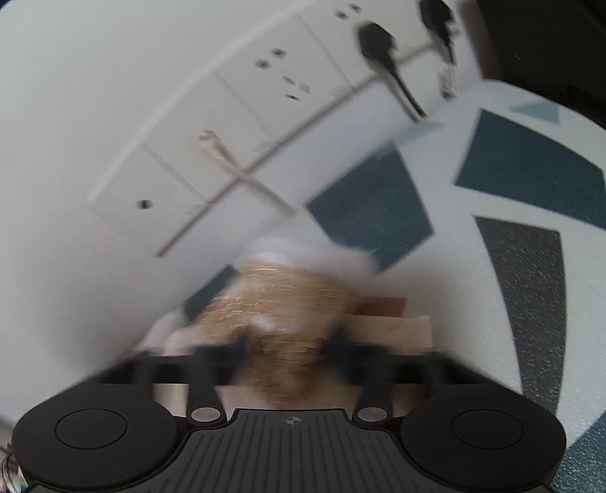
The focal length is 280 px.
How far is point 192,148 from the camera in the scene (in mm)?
224

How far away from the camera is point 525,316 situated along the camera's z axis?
0.11 meters

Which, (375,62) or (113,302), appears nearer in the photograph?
(375,62)

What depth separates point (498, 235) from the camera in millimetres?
143

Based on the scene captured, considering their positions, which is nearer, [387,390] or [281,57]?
[387,390]

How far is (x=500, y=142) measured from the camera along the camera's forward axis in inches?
6.71

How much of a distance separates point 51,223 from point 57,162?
70mm

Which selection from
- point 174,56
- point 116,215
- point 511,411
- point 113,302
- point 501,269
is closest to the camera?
point 511,411

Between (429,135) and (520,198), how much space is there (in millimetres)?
115

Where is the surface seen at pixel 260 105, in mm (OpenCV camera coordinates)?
(-26, -135, 215)

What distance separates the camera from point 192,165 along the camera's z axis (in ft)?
0.77

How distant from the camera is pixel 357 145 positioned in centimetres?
25.8

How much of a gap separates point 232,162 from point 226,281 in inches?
4.74

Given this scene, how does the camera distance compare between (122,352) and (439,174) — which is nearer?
(439,174)

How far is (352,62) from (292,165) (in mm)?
115

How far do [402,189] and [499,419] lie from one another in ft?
0.65

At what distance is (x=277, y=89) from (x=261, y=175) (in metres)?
0.08

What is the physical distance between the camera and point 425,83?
0.739 ft

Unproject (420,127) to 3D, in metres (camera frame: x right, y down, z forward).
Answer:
(0.127, -0.135, 0.237)

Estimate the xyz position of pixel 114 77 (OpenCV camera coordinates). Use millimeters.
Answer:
(-146, -155, 164)

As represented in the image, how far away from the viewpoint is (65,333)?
314 millimetres

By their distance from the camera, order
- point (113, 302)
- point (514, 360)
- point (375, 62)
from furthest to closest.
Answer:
point (113, 302) > point (375, 62) > point (514, 360)

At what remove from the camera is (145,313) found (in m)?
0.33
